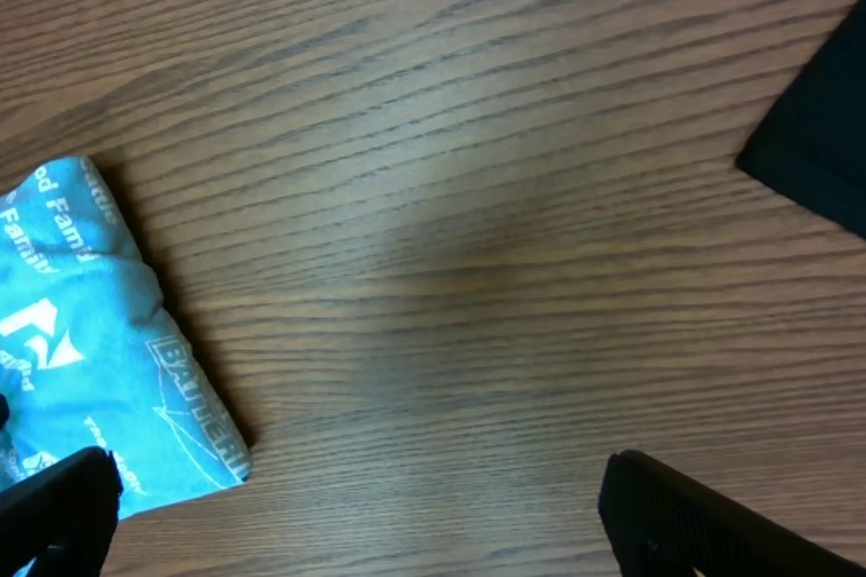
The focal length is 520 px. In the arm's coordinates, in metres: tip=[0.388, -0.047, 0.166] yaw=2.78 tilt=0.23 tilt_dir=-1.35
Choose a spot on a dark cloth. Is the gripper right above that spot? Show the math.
Dark cloth: pixel (807, 154)
Going straight down, the gripper lands at: (406, 276)
Offset right in the image ≈ 0.170 m
Offset up in the image ≈ 0.061 m
Image right, in the arm's axes = (cos(yaw), sin(yaw)) = (cos(2.78), sin(2.78)) = (-0.935, 0.354)
Image up, in the arm's axes = (-sin(yaw), cos(yaw)) = (-0.354, -0.935)
Move = offset right * image right + offset up * image up = 0.170 * (-0.935, 0.354) + 0.061 * (-0.354, -0.935) = (-0.181, 0.003) m
Target = tip + move = (0.388, -0.047) + (-0.181, 0.003) = (0.207, -0.044) m
Distance to move = sqrt((-0.181)^2 + 0.003^2) = 0.181 m
Lined up (within 0.02 m)? 0.181 >= 0.02, so no
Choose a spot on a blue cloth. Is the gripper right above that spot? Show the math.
Blue cloth: pixel (5, 298)
Going straight down, the gripper lands at: (406, 276)
Offset right in the image ≈ -0.195 m
Offset up in the image ≈ -0.010 m
Image right, in the arm's axes = (cos(yaw), sin(yaw)) = (cos(2.78), sin(2.78)) = (-0.935, 0.354)
Image up, in the arm's axes = (-sin(yaw), cos(yaw)) = (-0.354, -0.935)
Move = offset right * image right + offset up * image up = -0.195 * (-0.935, 0.354) + (-0.010) * (-0.354, -0.935) = (0.186, -0.060) m
Target = tip + move = (0.388, -0.047) + (0.186, -0.060) = (0.574, -0.107) m
Distance to move = sqrt(0.186^2 + (-0.060)^2) = 0.195 m
Lined up (within 0.02 m)? 0.195 >= 0.02, so no
